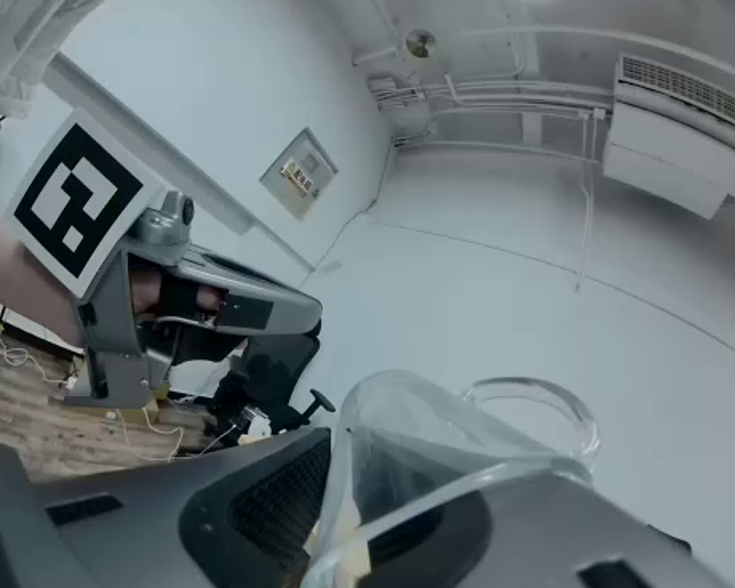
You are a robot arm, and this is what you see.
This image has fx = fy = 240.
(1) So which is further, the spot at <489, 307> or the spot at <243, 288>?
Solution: The spot at <489, 307>.
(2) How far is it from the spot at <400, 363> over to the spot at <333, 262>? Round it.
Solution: Approximately 1.0 m.
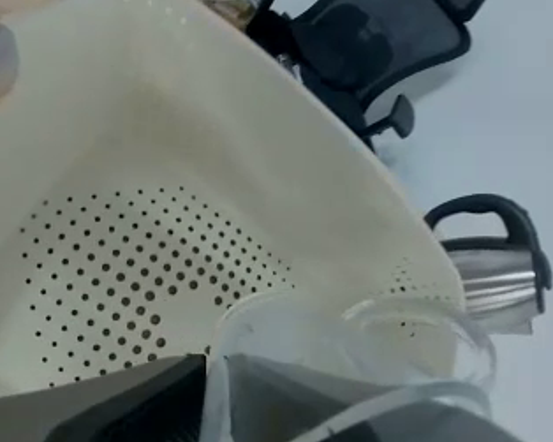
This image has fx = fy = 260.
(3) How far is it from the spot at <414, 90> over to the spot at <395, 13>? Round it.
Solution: Approximately 0.3 m.
